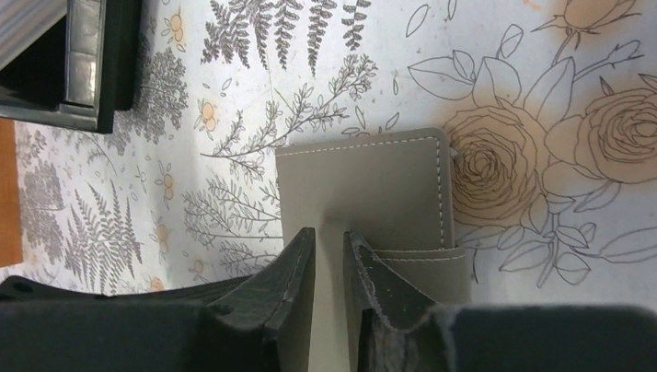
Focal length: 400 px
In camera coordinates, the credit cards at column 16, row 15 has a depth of 27.5cm.
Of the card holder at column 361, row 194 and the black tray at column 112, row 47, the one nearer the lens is the card holder.
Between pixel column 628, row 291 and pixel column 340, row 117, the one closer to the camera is pixel column 628, row 291.
